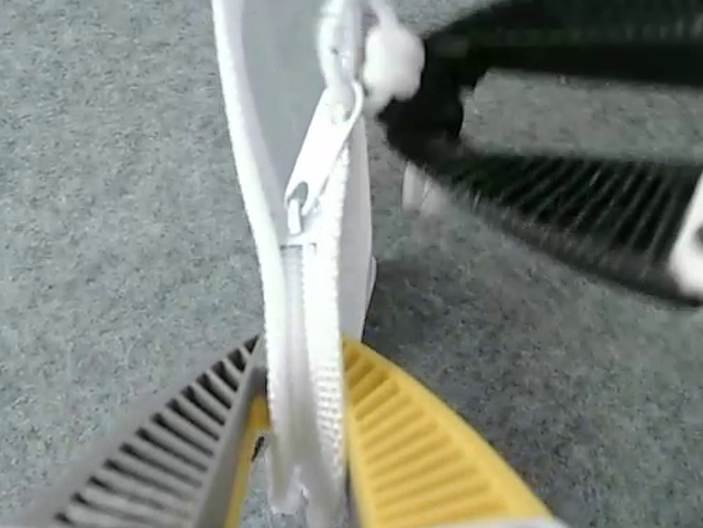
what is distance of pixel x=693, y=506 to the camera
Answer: roughly 29.0 cm
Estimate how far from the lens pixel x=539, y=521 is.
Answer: roughly 8.1 cm
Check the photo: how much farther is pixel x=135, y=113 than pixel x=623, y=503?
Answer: roughly 6.0 cm
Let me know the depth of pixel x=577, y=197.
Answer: roughly 12.2 cm
